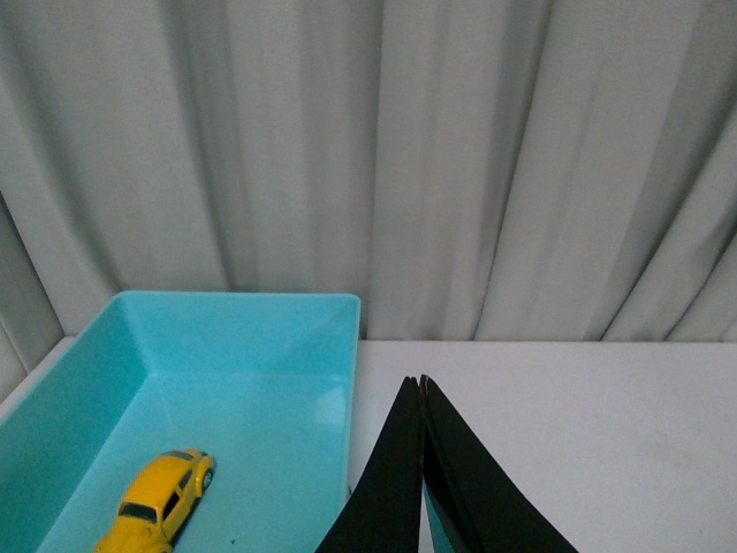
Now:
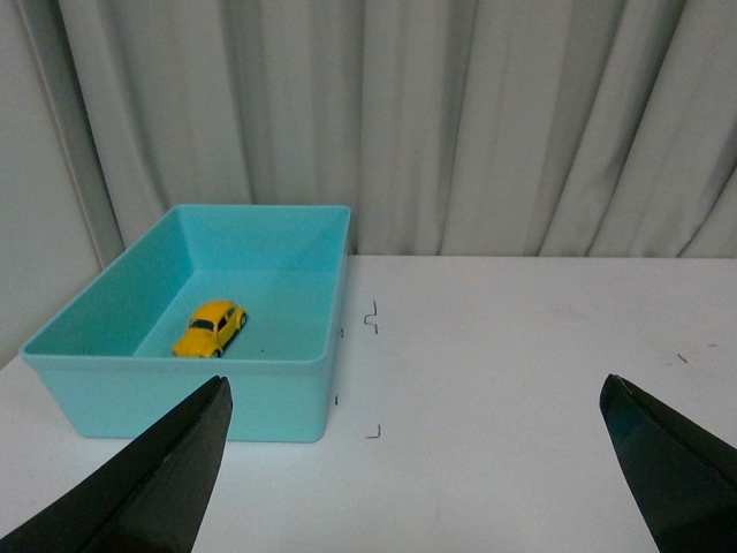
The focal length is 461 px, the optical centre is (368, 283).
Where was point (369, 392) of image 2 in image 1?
hidden
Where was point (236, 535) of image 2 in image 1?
out of view
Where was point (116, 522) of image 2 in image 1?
on the gripper
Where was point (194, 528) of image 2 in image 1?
on the gripper
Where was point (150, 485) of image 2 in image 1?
on the gripper
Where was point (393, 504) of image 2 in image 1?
out of view
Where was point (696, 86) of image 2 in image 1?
out of view
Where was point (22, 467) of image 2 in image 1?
out of view
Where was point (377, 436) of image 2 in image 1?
hidden
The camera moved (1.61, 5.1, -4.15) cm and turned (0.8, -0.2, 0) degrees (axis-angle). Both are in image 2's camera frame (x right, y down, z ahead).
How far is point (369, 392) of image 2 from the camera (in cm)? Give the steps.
Match in image 1: hidden, so can't triangulate
Depth ≈ 45.8 cm
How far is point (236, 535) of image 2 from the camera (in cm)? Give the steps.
Match in image 1: out of view, so can't triangulate
Depth ≈ 33.1 cm
